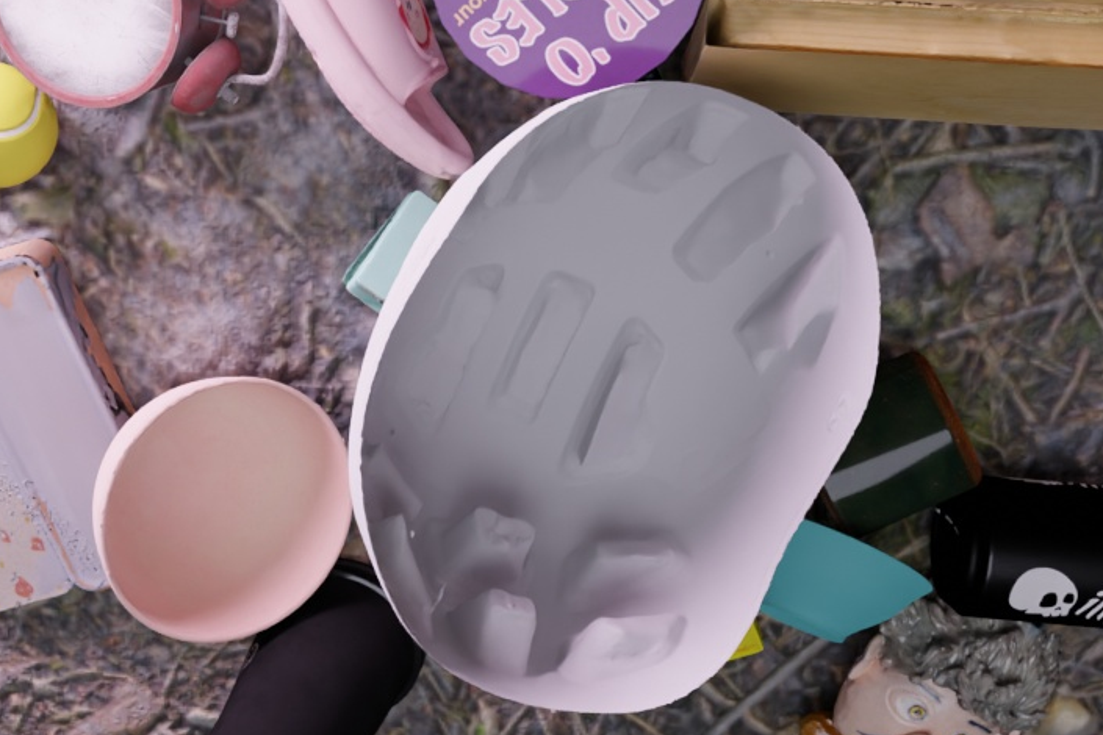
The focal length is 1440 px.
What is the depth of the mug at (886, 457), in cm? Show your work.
Endpoints: (811, 517), (970, 440)
Actual size: about 9.9 cm
Apparent size = sqrt((970 - 811)^2 + (517 - 440)^2) = 177 px
Distance from the camera = focal length * actual size / apparent size = 1440 * 9.9 / 177 = 80.5 cm
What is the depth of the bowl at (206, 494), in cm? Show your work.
Endpoints: (221, 376), (221, 642)
Actual size: about 15.1 cm
Apparent size = 642 - 376 = 266 px
Distance from the camera = focal length * actual size / apparent size = 1440 * 15.1 / 266 = 81.7 cm
